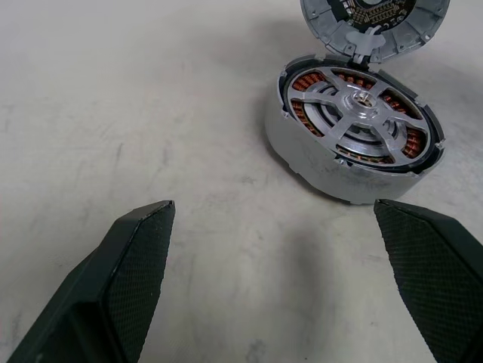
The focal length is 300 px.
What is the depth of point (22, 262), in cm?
10.9
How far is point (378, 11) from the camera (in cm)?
17.1
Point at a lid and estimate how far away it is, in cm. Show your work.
Position in the image: (366, 30)
Edge pixels: (312, 31), (435, 31)
Apparent span = 435 − 312 = 123 px
Physical span ≈ 6.8 cm
Depth = focal length × physical span ÷ apparent span = 300 × 6.8 ÷ 123 = 16.6 cm
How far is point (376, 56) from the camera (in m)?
0.182
